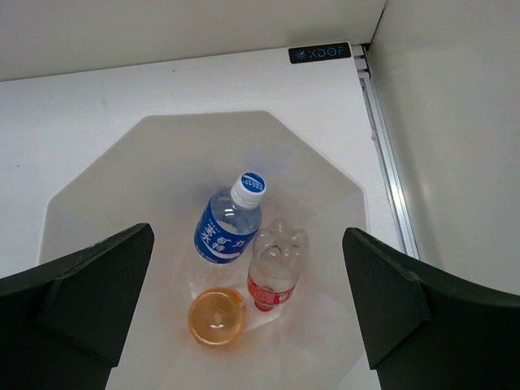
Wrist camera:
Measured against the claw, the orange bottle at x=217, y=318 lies left.
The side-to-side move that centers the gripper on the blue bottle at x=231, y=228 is 2.3 centimeters to the left.
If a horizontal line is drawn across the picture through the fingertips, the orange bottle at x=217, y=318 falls below it.
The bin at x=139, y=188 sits 15.1 centimeters from the gripper's fingertips.
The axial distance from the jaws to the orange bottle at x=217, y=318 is 4.2 centimeters.
